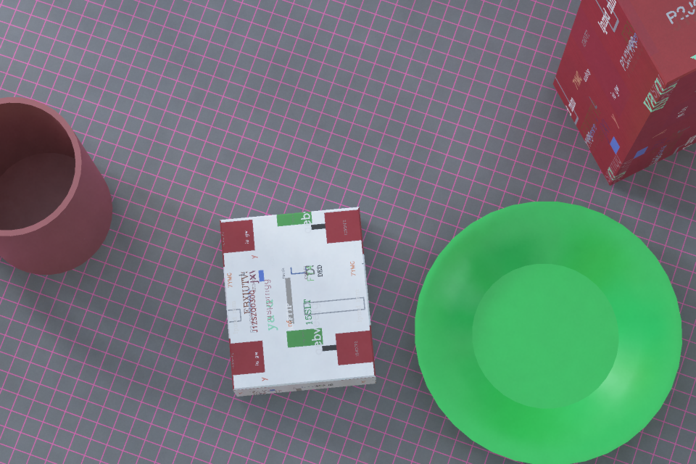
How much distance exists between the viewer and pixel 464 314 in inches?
35.62

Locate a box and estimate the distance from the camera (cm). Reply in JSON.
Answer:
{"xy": [297, 301], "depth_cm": 88.5}

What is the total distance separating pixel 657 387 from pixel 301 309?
0.634 ft

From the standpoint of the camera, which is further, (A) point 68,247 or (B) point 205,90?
(B) point 205,90

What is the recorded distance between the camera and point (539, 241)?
35.81 inches

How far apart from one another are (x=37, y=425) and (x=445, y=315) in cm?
22.9

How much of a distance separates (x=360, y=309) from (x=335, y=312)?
0.014 m

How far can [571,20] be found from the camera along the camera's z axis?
948 millimetres

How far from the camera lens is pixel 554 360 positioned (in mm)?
902

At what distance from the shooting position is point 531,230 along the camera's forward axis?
90.8cm

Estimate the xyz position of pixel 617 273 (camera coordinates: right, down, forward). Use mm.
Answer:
(146, 23, 905)

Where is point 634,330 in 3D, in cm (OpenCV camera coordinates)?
(15.4, 5.3, 90.0)

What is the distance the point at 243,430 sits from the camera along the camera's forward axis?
0.900m

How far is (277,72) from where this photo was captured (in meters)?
0.944

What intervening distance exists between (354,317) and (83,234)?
0.492 feet

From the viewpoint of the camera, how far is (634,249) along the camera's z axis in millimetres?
900

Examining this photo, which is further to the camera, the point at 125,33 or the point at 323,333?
the point at 125,33
